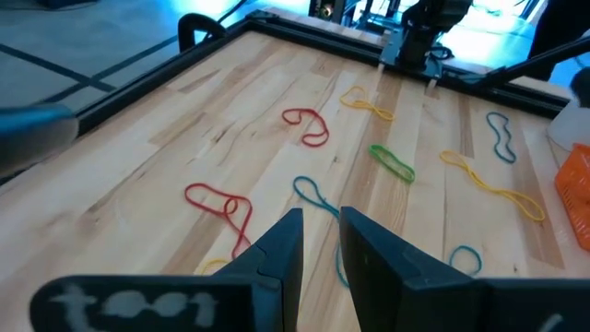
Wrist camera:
**For the next grasp on the small square orange plastic bin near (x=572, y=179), shift left or shift right?**
With the gripper as reference, the small square orange plastic bin sits to the right.

